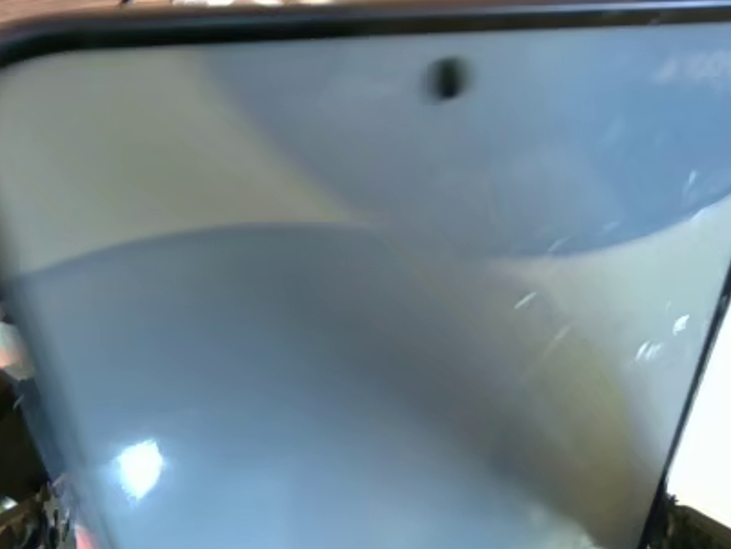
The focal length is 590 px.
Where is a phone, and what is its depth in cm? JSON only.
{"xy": [366, 222], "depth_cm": 7.1}
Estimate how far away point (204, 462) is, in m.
0.083
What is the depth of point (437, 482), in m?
0.091
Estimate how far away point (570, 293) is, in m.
0.079
